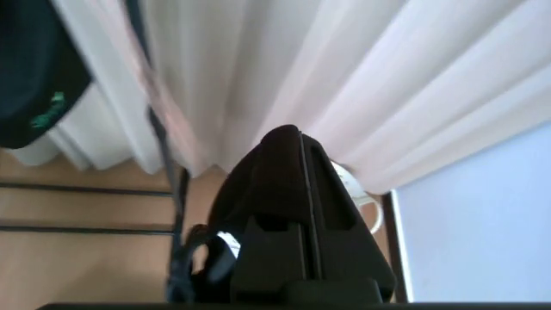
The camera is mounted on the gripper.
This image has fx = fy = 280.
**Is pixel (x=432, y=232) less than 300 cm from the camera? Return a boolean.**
True

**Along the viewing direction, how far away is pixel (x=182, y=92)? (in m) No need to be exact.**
Around 0.68 m.

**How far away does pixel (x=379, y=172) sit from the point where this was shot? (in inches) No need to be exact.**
45 in from the camera.

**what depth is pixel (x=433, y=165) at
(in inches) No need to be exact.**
Roughly 40 in.

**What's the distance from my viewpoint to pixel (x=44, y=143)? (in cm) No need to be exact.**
Roughly 100 cm.

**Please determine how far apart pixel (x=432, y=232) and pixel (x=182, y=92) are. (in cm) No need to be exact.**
About 104 cm, straight-line.

